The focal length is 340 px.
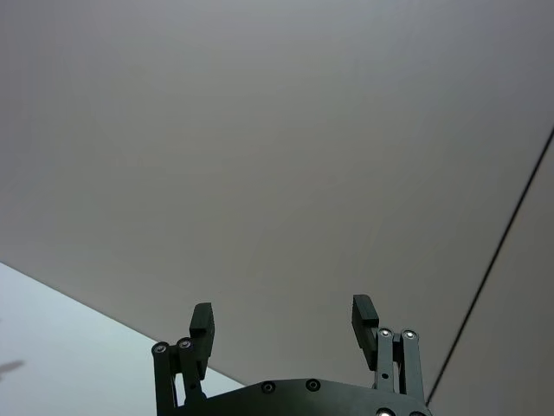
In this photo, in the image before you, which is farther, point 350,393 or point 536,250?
point 536,250

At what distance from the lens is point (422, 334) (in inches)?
16.80

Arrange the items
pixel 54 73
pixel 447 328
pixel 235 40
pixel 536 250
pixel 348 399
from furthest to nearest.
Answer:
pixel 54 73 → pixel 235 40 → pixel 447 328 → pixel 536 250 → pixel 348 399

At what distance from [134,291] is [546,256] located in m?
0.561

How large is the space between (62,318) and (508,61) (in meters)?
0.679

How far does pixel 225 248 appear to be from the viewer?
1.623 feet

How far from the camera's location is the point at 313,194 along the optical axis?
449 mm

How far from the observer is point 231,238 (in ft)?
1.609

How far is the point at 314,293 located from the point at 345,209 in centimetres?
12.2

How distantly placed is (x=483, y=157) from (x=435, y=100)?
0.276 feet

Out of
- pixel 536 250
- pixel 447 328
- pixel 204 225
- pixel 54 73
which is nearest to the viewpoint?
pixel 536 250

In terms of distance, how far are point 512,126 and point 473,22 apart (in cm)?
12.2

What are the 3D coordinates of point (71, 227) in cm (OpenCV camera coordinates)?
(-34.3, 3.2, 56.8)

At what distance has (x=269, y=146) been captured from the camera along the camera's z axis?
0.459 meters

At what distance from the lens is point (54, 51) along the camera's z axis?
1.774 feet

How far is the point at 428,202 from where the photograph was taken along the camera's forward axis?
1.342ft

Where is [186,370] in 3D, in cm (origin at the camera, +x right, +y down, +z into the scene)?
(-3.3, 6.0, 12.5)

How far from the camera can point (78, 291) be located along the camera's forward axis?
0.574 meters

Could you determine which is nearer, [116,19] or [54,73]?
[116,19]

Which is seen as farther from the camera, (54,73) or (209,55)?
(54,73)

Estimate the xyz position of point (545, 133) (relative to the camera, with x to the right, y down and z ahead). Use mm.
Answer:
(292, -80, 365)

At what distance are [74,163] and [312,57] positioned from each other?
0.412m

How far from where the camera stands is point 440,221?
16.04 inches
